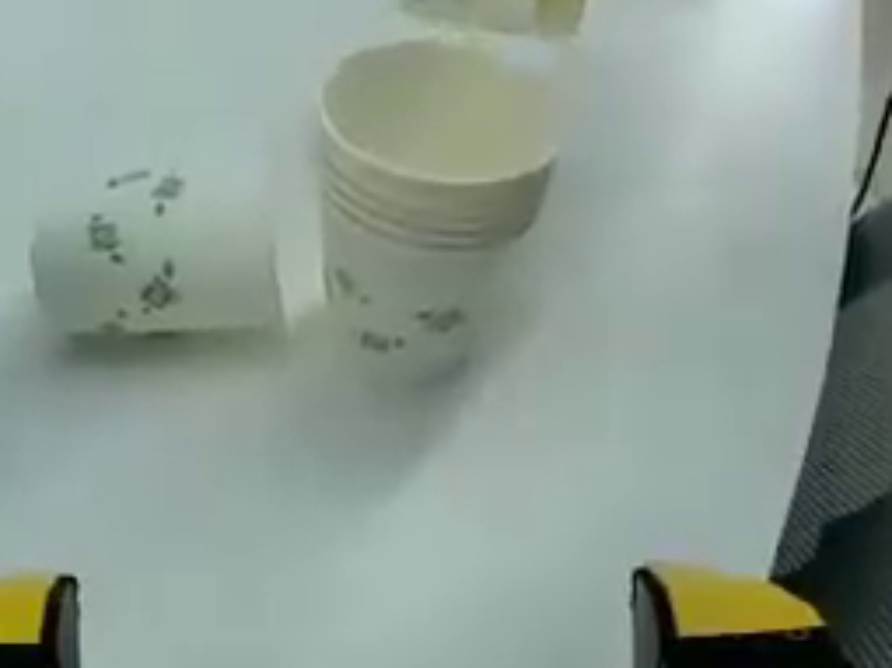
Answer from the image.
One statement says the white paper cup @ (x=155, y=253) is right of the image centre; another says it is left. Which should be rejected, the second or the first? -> the first
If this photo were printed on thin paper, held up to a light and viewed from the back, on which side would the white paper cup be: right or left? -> right
